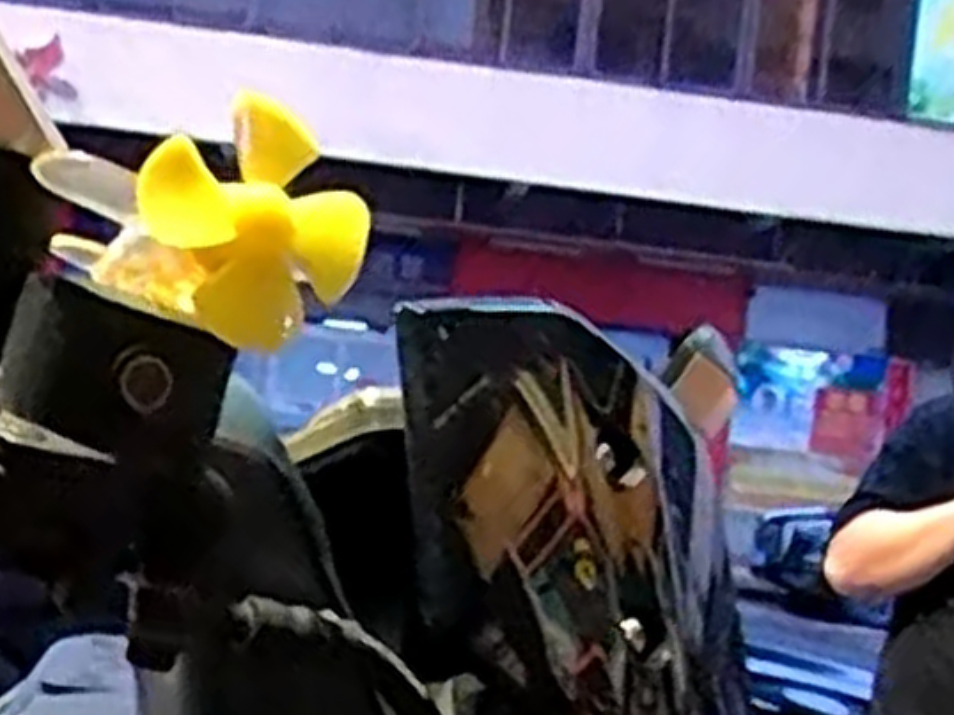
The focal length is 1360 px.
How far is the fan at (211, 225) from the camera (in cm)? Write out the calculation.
Endpoints: (49, 245), (369, 245)
Real size ≈ 7.4 cm
Size in the image = 369 - 49 = 320 px
Depth = focal length × real size / size in the image = 1360 × 7.4 / 320 = 31.4 cm
